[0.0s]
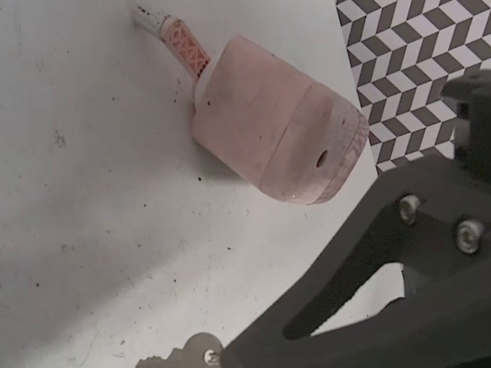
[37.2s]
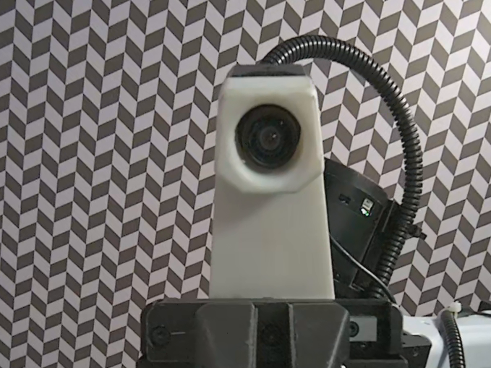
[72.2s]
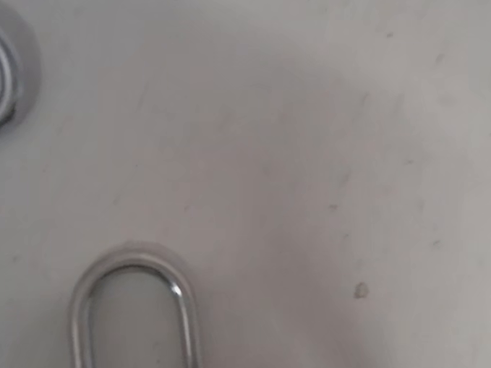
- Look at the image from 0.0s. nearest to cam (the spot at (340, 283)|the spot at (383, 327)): the spot at (383, 327)
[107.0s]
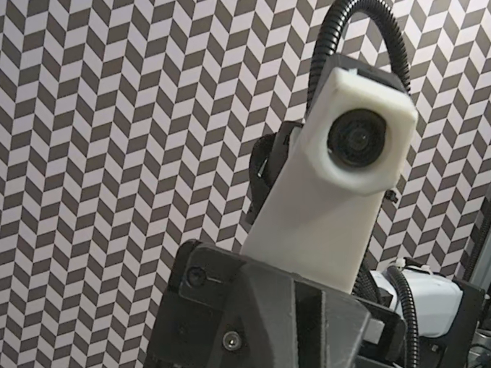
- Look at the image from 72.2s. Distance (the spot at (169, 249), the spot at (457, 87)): 7.2 cm
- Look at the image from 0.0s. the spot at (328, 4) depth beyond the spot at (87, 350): 43.1 cm
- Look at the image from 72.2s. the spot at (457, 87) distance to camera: 11.3 cm
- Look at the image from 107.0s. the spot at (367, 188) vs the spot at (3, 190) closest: the spot at (367, 188)
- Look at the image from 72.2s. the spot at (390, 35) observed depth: 11.0 cm
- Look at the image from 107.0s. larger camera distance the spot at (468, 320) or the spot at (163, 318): the spot at (468, 320)
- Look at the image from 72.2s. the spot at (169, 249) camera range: 9.8 cm
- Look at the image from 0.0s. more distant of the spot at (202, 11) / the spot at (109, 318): the spot at (202, 11)
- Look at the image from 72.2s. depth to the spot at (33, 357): 9.1 cm
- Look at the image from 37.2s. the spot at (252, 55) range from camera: 70.1 cm
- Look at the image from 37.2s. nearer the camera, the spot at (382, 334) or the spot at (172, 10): the spot at (382, 334)
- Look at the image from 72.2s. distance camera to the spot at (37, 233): 9.3 cm
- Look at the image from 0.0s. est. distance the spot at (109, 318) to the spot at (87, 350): 1.6 cm
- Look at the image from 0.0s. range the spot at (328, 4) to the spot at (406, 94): 16.2 cm
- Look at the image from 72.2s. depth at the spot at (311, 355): 10.4 cm
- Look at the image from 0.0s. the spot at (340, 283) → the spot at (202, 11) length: 23.2 cm
